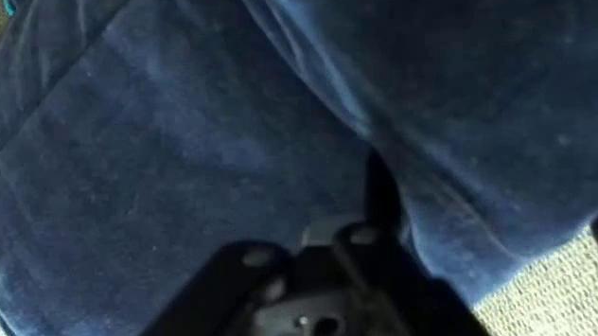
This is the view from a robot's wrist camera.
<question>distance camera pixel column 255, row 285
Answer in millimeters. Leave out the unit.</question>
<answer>112</answer>
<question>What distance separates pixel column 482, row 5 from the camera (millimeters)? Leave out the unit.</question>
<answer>123</answer>
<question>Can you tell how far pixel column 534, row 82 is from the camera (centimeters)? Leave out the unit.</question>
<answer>12.6</answer>
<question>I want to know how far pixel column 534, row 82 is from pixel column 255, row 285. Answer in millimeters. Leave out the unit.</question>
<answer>62</answer>
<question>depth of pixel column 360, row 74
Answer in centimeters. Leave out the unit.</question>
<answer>13.8</answer>
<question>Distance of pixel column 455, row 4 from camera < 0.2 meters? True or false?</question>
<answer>true</answer>
